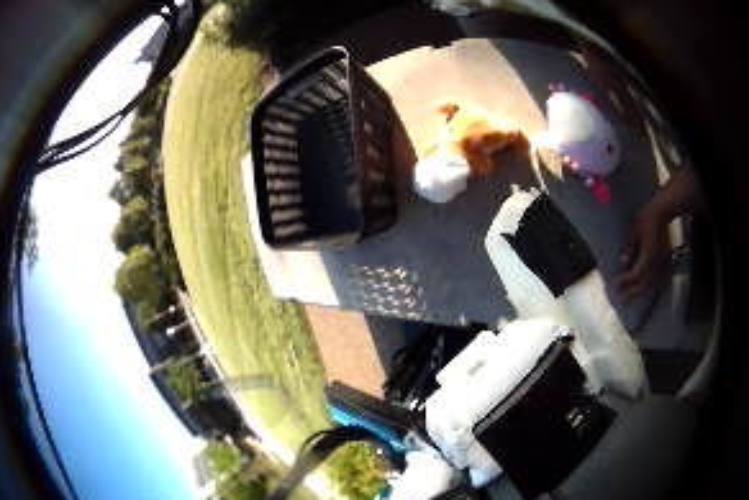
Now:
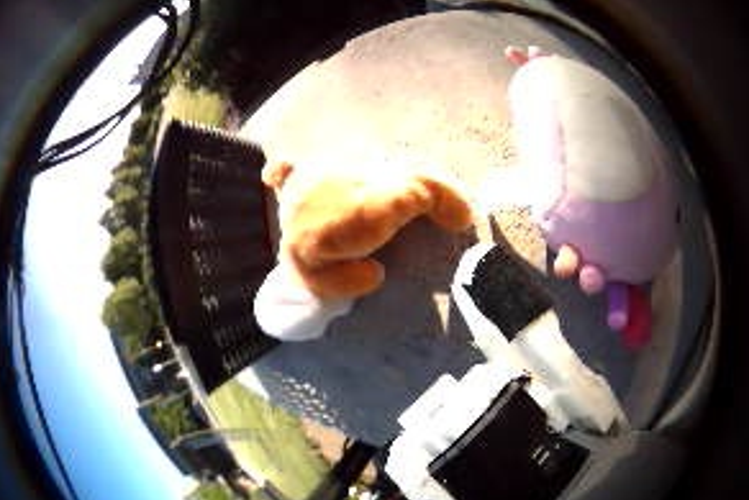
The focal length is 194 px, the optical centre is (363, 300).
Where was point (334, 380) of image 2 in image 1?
[430, 256]
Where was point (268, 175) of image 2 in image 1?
[444, 106]
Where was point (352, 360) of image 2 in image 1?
[452, 233]
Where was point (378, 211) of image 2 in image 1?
[504, 134]
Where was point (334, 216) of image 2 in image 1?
[489, 131]
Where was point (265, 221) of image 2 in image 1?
[391, 138]
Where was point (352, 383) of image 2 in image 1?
[447, 254]
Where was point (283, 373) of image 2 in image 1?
[372, 265]
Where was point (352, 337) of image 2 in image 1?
[456, 214]
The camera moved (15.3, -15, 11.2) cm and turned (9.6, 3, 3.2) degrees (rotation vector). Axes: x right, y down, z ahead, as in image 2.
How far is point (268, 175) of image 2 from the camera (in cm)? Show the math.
In image 1: (444, 106)
Lens distortion: too large to triangulate
Depth by eye ≈ 11.3 cm
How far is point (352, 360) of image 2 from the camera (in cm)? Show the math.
In image 1: (452, 233)
Lens distortion: too large to triangulate
Depth by eye ≈ 23.7 cm
